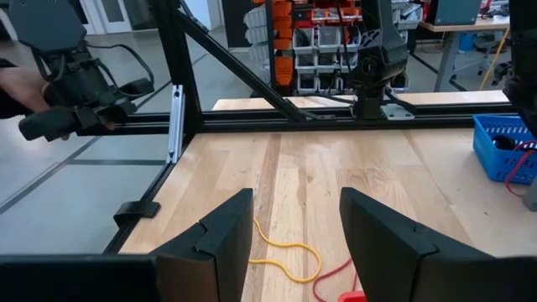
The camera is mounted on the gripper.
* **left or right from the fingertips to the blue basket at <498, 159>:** Right
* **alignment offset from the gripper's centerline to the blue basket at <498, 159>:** Right 30.0 cm / down 8.3 cm
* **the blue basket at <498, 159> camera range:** 36.6 cm
